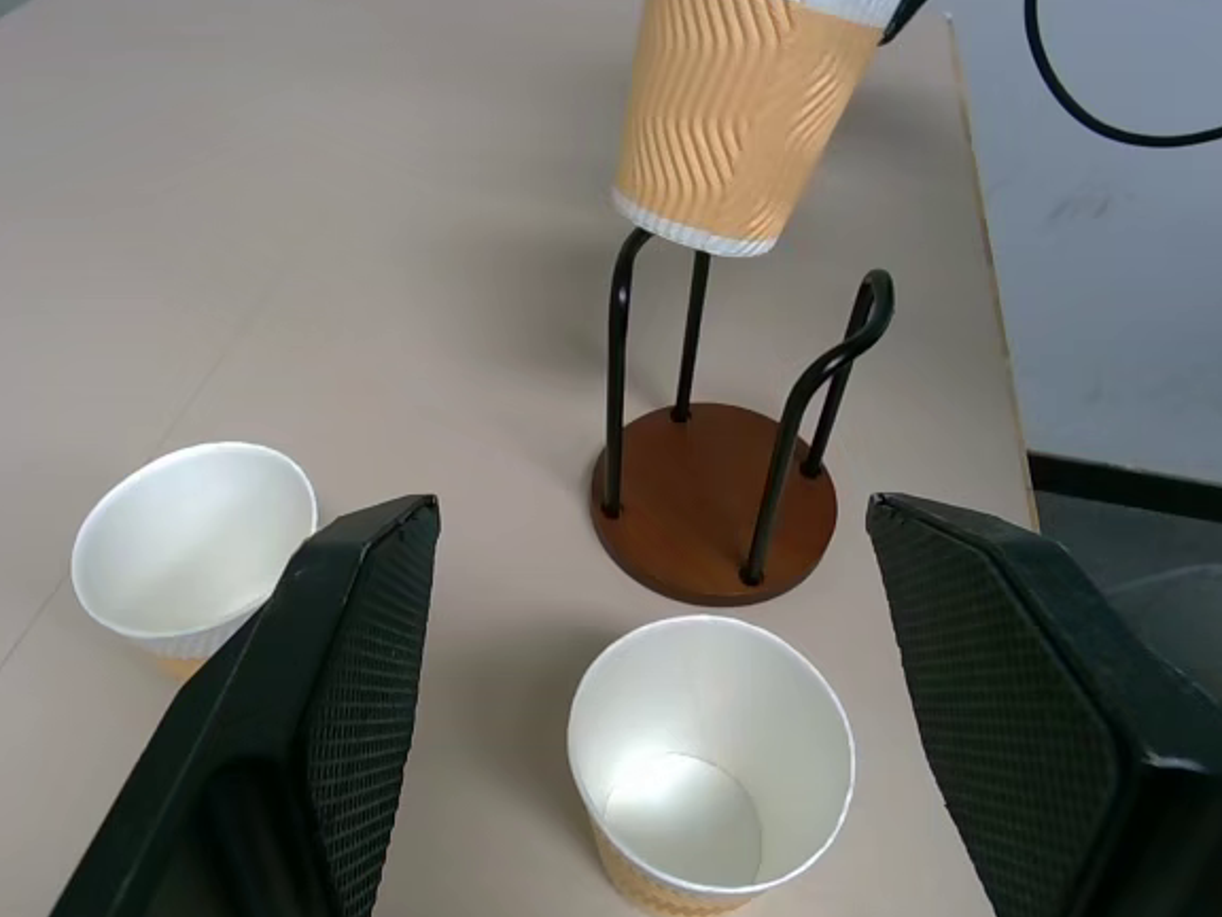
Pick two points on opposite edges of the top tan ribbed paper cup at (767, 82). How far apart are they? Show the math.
Actual span ≈ 6.3 cm
Opposite edges: (644, 19), (837, 118)
Span in pixels = √((837 − 644)² + (118 − 19)²) = 217 px
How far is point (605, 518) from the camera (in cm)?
34.7
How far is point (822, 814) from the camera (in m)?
0.219
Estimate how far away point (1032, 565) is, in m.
0.074
